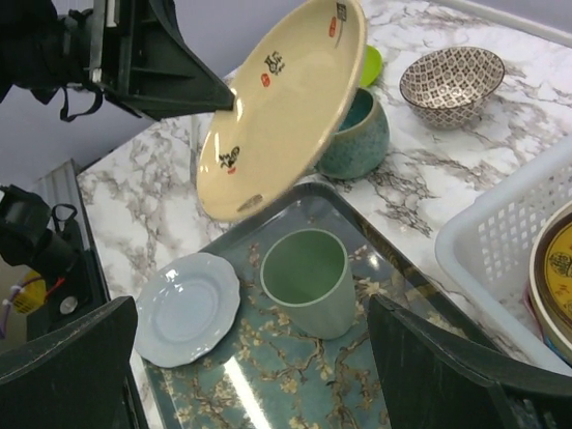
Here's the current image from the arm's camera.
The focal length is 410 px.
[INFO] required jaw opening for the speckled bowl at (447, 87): 120 millimeters
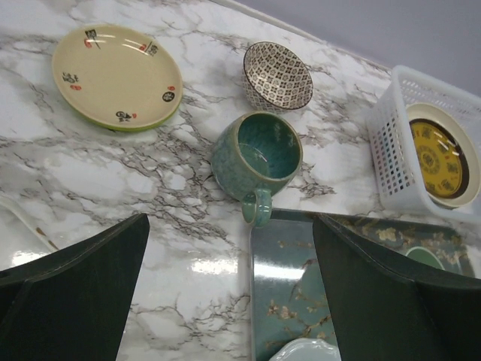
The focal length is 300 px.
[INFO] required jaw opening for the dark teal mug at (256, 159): 97 millimeters
